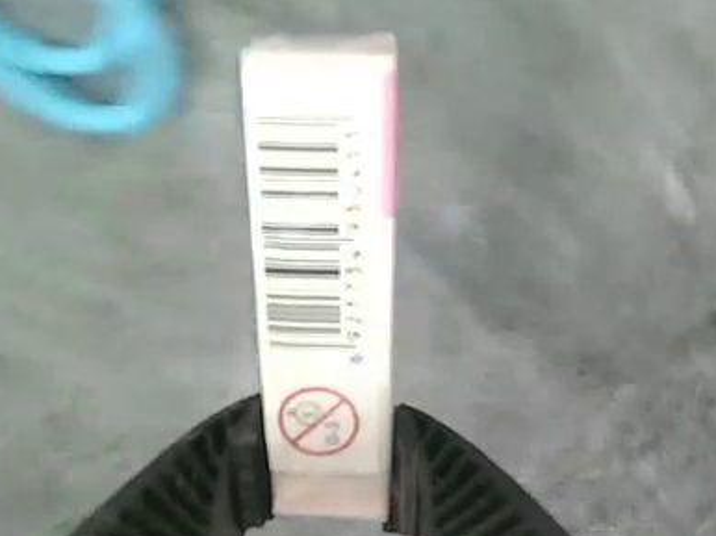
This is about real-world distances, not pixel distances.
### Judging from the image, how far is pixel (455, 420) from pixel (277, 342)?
approximately 10.1 centimetres

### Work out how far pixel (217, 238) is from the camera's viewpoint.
approximately 19.3 centimetres

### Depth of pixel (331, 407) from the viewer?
approximately 12.0 centimetres

